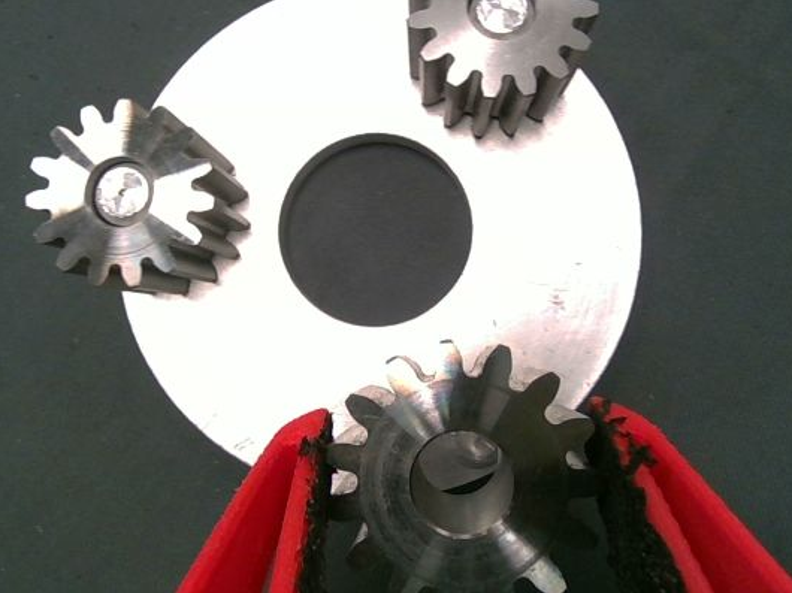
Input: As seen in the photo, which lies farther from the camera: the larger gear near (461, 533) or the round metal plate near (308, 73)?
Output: the round metal plate
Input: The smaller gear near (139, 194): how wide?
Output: 4.1 cm
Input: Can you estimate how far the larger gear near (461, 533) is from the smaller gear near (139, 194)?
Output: 10.0 cm
